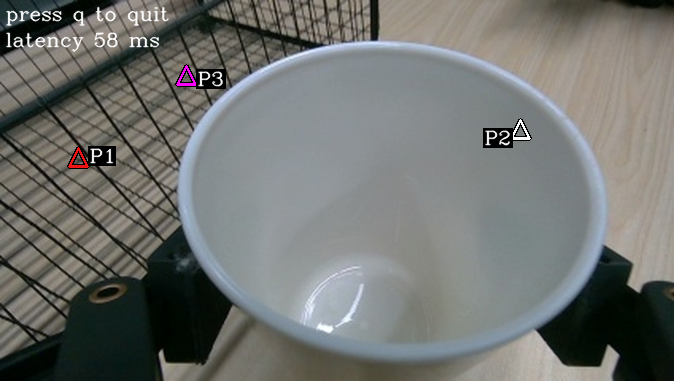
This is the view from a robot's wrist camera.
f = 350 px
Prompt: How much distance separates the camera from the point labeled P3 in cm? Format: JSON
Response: {"answer_cm": 29.9}

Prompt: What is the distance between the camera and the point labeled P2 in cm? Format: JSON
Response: {"answer_cm": 6.3}

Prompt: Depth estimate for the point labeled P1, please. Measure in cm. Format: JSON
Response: {"answer_cm": 23.6}

